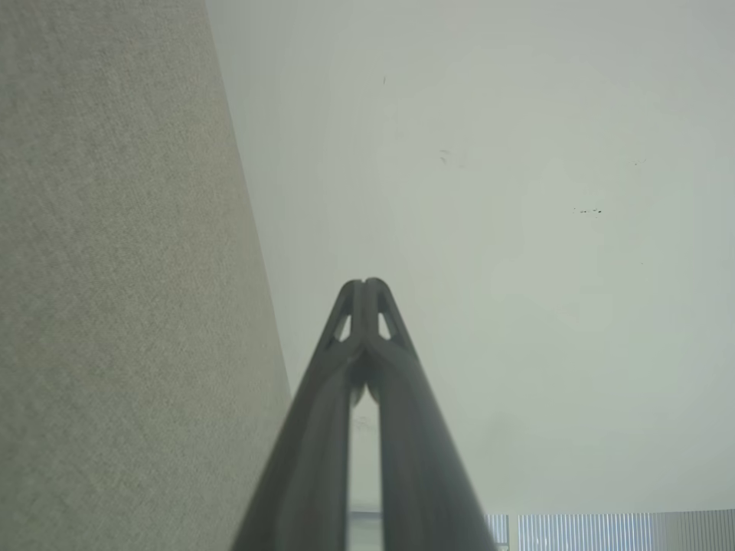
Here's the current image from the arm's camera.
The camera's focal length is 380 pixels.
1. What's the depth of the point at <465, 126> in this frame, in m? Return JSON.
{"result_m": 0.538}
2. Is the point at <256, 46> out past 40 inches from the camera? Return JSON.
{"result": false}
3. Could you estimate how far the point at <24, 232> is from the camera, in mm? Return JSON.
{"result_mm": 143}
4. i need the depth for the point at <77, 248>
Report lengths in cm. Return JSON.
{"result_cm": 16.8}
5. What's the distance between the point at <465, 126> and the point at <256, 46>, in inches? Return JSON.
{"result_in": 12.1}
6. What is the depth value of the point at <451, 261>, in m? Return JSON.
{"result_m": 0.673}
